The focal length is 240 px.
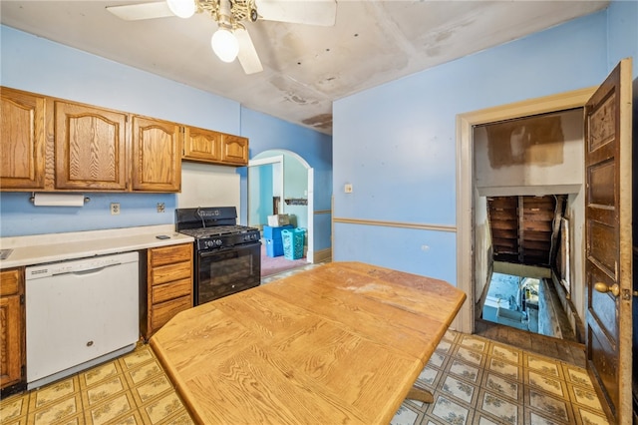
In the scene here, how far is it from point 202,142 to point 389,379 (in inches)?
114

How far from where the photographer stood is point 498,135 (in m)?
3.16

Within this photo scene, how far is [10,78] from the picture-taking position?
195 centimetres

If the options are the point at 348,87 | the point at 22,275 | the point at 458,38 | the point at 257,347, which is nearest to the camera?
the point at 257,347

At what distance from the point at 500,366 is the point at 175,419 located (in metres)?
2.33

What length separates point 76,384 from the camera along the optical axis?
172 centimetres

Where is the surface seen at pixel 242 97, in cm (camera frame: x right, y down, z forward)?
(-101, -152, 322)

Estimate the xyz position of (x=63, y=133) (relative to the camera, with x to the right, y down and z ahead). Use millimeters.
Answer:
(-2058, -638, 1960)

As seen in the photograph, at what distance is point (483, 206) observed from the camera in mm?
4375

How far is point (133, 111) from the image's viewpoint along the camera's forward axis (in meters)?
2.54

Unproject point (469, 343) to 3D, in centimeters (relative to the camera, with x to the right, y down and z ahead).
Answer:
(138, 121, 224)

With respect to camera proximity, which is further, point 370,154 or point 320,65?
point 370,154

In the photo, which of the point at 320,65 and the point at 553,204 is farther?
the point at 553,204

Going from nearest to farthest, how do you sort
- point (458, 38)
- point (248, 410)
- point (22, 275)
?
point (248, 410) < point (22, 275) < point (458, 38)

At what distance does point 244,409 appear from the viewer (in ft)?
1.94

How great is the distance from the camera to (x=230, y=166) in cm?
329

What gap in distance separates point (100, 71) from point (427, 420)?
12.7 feet

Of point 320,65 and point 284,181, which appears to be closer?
point 320,65

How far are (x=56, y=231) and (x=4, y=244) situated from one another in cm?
29

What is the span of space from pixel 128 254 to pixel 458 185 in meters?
3.05

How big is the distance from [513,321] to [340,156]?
177 inches

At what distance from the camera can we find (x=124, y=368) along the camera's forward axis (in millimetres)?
1899

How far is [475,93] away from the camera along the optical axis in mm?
2322
